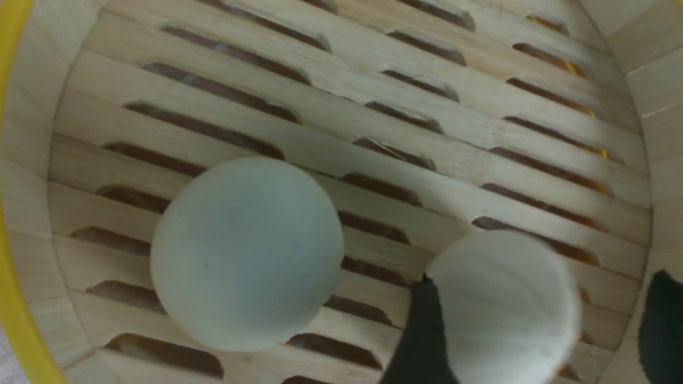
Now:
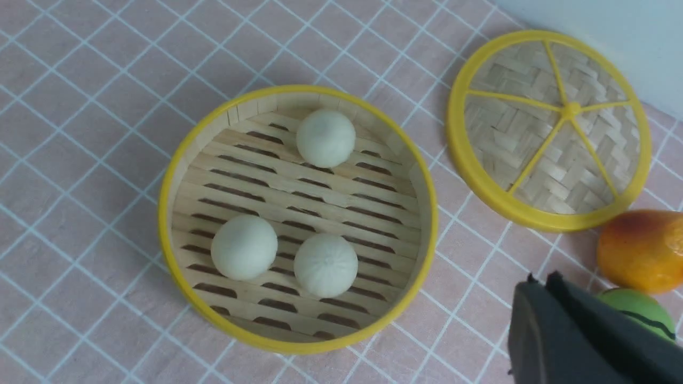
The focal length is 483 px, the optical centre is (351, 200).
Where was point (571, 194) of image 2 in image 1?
out of view
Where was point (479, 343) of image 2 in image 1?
out of view
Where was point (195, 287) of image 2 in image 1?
[108, 346]
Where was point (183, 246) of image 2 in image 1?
[79, 232]
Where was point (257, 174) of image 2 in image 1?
[284, 49]
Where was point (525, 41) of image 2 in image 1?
out of view
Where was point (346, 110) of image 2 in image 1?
out of view
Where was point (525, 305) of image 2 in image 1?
on the gripper
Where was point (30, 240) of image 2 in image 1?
out of view
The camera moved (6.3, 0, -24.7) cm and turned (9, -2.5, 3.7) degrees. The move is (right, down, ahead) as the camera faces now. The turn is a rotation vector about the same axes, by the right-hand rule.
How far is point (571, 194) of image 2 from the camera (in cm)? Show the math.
Match in image 1: out of view, so can't triangulate
Depth by eye ≈ 46.9 cm
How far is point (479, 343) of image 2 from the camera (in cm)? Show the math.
Match in image 1: out of view, so can't triangulate
Depth by eye ≈ 43.7 cm
